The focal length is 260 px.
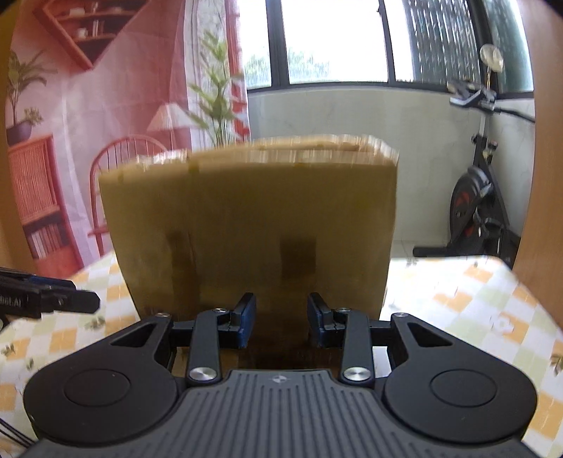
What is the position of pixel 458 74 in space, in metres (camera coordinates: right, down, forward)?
(1.215, -1.100, 1.237)

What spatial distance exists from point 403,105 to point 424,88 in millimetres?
245

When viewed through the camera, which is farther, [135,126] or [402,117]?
[402,117]

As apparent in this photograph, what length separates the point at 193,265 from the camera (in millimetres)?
238

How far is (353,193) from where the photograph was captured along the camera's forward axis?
179 millimetres

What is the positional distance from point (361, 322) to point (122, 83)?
1.19 meters

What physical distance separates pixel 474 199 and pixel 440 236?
1.861ft

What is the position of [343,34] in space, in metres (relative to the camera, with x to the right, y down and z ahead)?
(0.416, -1.342, 1.340)

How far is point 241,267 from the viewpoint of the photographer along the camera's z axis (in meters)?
0.23

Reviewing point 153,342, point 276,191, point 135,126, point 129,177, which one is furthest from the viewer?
point 135,126

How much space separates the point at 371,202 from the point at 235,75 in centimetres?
139.4

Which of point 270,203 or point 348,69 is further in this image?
point 348,69

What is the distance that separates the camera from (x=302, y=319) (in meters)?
0.23

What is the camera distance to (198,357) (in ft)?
0.21

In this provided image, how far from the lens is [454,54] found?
3.880 ft

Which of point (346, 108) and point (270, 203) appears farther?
point (346, 108)

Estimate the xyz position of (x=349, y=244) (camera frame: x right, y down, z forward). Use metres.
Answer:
(0.053, 0.007, 0.196)

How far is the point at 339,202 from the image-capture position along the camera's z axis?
18.4 cm

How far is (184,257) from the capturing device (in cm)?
23.8

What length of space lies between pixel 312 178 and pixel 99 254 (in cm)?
106.6

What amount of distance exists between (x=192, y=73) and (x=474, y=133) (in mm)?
1641

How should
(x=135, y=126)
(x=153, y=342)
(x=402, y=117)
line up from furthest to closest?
(x=402, y=117) > (x=135, y=126) > (x=153, y=342)

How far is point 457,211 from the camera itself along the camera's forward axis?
123.6 cm
